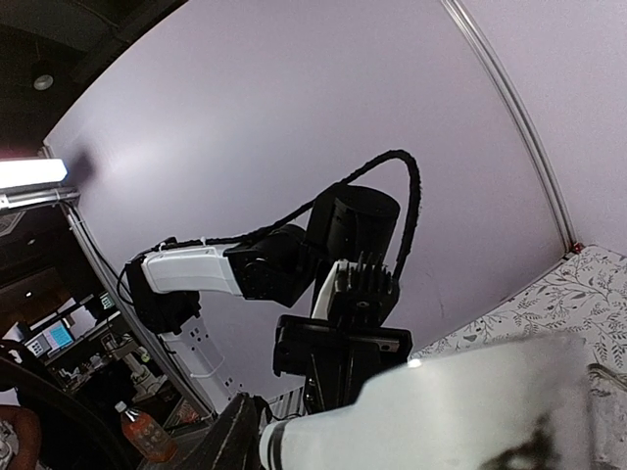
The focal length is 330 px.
Is the spot at pixel (155, 446) less than 200 cm away from where the picture was taken? (Y/N) Y
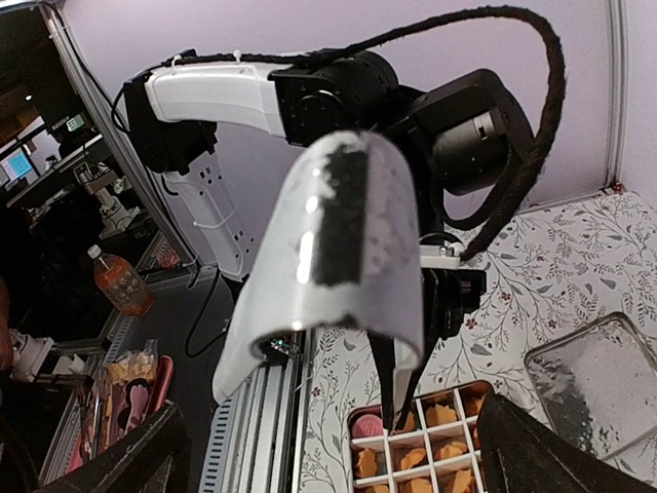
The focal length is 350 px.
Is the spot at pixel (492, 361) less than 93 cm away from where the picture was taken? (Y/N) Y
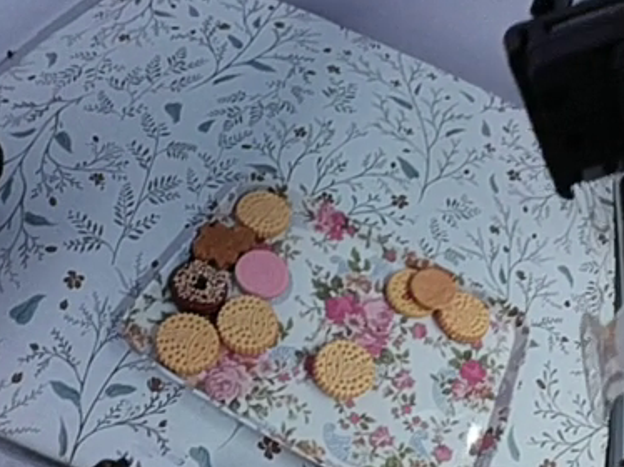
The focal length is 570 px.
Is the spot at pixel (534, 456) less than 80 cm away from where the picture was taken? (Y/N) Y
